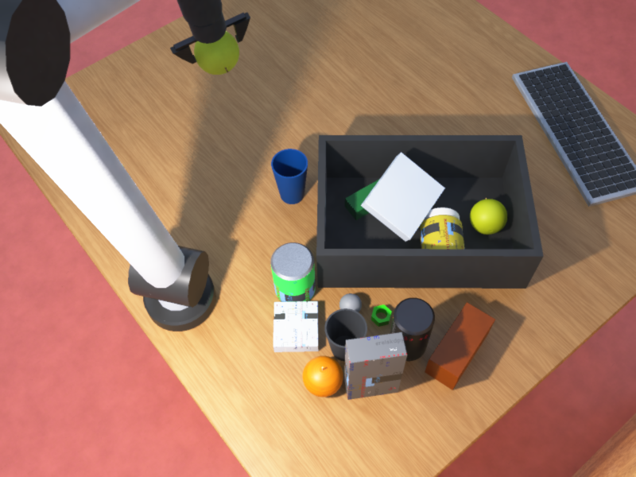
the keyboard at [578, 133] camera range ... 1.40 meters
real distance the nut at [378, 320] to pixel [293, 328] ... 0.15 meters
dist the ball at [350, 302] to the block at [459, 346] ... 0.20 meters
